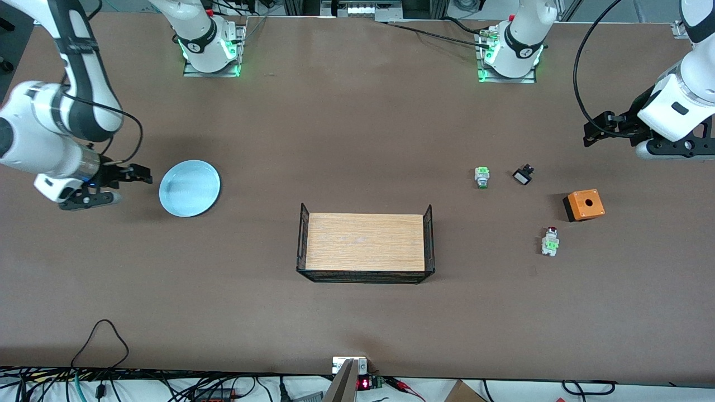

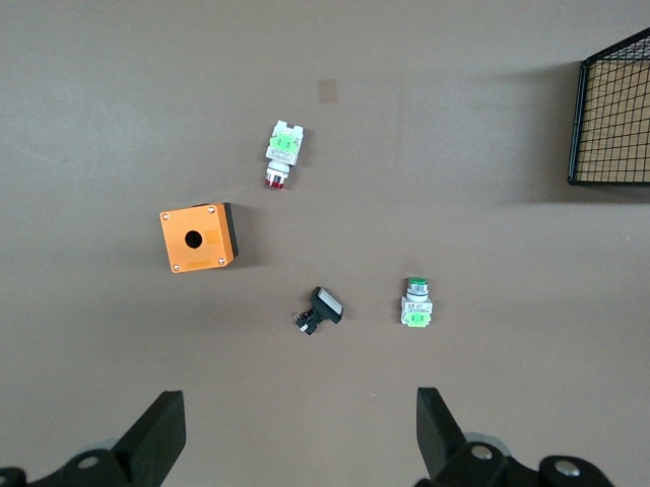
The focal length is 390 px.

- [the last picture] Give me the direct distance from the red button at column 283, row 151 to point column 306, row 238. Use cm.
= 12.2
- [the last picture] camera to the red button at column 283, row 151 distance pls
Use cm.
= 49.7
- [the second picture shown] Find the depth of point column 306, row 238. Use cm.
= 54.4
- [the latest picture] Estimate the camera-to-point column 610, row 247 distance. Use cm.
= 54.0
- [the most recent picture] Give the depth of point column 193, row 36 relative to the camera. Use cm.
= 49.9
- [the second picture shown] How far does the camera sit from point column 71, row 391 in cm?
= 59.1
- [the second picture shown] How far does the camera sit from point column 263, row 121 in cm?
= 51.7
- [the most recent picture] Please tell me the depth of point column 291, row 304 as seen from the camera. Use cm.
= 56.2
